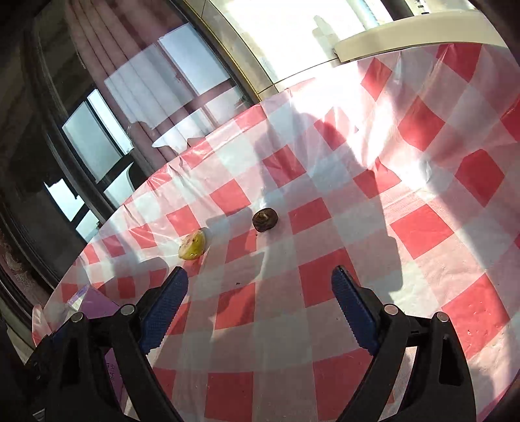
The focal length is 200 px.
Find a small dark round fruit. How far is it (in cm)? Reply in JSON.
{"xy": [266, 218], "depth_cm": 29.5}
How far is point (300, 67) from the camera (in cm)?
37.2
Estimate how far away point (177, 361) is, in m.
0.19
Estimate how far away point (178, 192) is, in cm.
34.6
